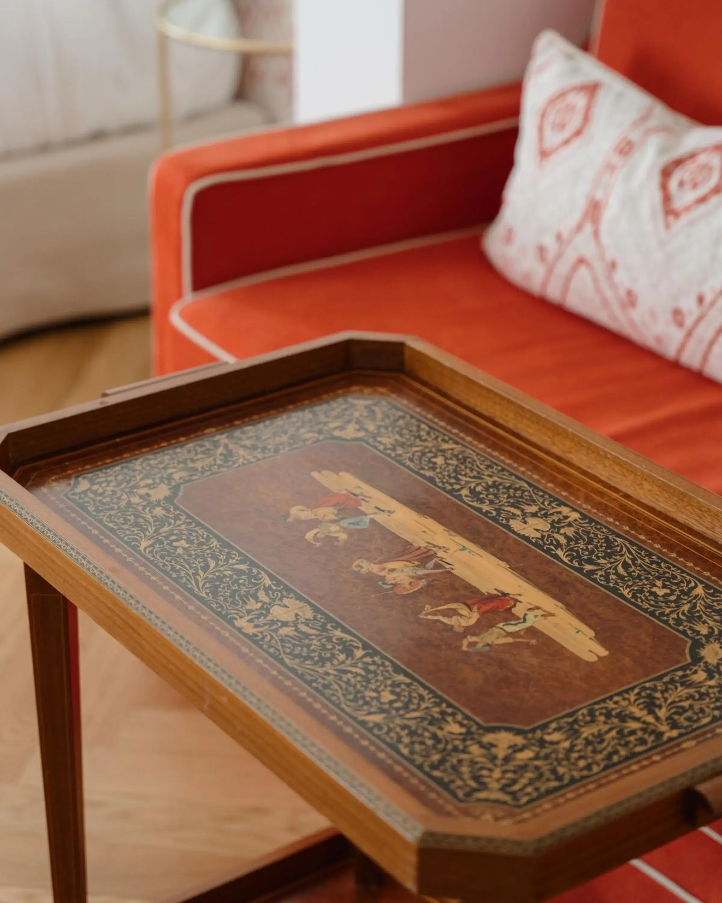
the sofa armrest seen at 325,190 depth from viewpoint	3.219 m
